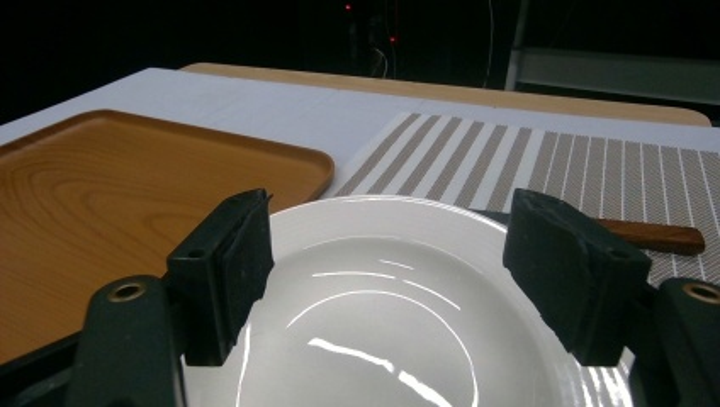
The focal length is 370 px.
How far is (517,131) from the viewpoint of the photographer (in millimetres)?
351

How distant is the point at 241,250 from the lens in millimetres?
79

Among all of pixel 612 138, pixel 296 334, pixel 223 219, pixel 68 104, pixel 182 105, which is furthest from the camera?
pixel 68 104

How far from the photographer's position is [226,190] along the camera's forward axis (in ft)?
1.013

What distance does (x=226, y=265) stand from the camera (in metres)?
0.071

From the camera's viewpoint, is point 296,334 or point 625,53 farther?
point 625,53

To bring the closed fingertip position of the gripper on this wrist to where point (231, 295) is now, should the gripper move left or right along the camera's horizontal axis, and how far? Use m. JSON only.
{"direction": "left", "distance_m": 0.034}

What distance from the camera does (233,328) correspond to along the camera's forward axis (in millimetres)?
75

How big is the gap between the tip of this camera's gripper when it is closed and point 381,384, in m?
0.096

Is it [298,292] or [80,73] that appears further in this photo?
[80,73]

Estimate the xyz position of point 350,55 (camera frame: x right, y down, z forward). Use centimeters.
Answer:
(-3.9, -66.8, 166.0)

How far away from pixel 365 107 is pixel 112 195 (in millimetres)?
268

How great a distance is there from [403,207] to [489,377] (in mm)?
101

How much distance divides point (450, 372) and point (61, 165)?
0.415 m

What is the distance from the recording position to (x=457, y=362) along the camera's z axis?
6.80 inches

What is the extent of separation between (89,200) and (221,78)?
311 mm

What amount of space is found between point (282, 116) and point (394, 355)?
1.069ft

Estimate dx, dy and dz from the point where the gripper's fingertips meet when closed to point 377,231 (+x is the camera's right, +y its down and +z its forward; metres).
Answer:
(0.002, 0.010, 0.107)

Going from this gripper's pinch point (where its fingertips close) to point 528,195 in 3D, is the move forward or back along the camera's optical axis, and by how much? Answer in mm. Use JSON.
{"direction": "back", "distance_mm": 19}

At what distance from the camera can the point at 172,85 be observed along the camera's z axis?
55.5 centimetres

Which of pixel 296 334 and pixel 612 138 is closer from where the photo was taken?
pixel 296 334

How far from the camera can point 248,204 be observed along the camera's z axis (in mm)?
88

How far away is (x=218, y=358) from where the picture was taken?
0.072m

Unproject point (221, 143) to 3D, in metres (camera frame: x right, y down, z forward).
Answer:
(-0.141, -0.062, 0.379)

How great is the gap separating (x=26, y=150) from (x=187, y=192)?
0.810 feet

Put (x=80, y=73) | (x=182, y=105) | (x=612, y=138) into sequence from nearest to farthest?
1. (x=612, y=138)
2. (x=182, y=105)
3. (x=80, y=73)

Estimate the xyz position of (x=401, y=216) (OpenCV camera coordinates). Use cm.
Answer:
(2.5, 0.8, 22.1)
